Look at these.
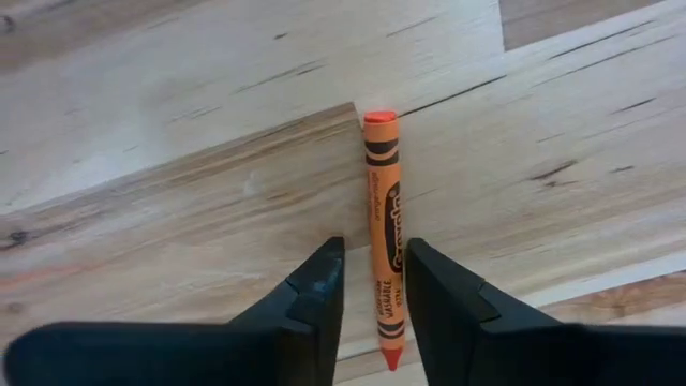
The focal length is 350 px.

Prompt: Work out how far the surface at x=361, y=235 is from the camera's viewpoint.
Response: Around 9.6 cm.

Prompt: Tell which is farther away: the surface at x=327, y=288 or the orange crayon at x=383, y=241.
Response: The orange crayon at x=383, y=241.

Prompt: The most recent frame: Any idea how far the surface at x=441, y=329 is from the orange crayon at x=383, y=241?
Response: Around 2.7 cm.

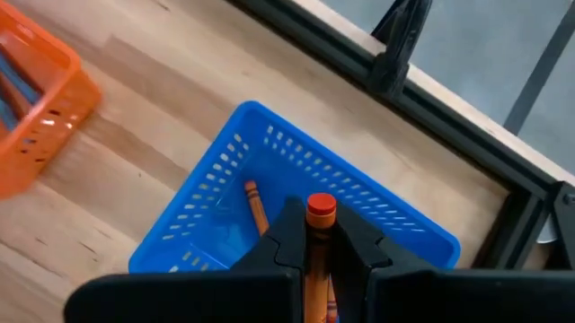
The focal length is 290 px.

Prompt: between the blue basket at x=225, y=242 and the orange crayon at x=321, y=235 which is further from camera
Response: The blue basket.

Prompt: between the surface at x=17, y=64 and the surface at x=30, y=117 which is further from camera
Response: The surface at x=17, y=64.

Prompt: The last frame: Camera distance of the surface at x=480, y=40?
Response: Around 93.1 cm.

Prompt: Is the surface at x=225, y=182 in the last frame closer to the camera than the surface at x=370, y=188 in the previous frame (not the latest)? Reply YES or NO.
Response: NO.

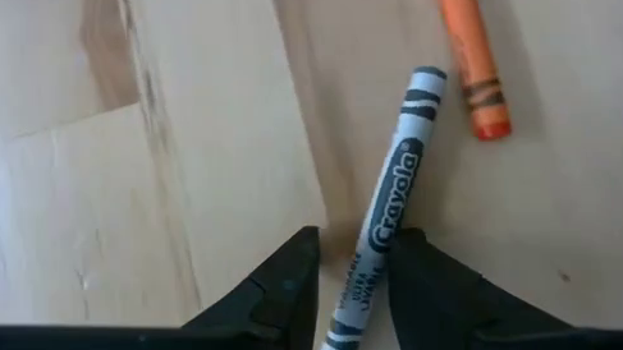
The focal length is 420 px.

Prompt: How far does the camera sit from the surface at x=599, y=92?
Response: Around 8.6 cm.

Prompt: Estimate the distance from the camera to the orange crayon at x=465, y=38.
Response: Around 8.6 cm.

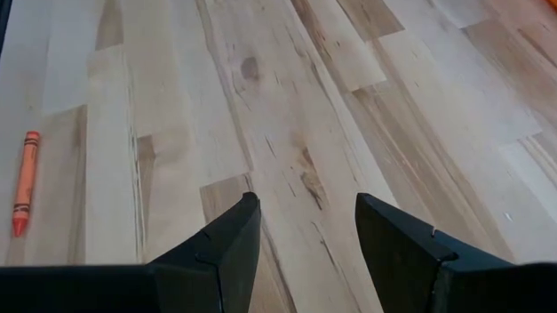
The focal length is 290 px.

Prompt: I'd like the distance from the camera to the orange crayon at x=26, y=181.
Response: Around 23.4 cm.

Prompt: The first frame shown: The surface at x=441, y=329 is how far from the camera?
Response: Around 7.4 cm.

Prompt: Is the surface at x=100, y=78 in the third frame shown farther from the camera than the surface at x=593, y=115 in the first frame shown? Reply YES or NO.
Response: YES.

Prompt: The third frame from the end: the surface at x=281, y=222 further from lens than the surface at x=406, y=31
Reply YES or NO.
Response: NO.

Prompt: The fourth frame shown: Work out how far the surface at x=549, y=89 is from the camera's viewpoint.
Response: Around 22.4 cm.

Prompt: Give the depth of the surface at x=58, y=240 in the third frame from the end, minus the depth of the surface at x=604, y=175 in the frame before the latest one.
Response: 11.5 cm.

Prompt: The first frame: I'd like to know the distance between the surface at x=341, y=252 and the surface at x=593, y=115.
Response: Around 7.0 cm.

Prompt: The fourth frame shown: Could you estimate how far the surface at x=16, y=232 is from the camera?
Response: Around 21.7 cm.

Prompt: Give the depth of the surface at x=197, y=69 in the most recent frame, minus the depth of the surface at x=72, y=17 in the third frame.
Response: 17.1 cm.

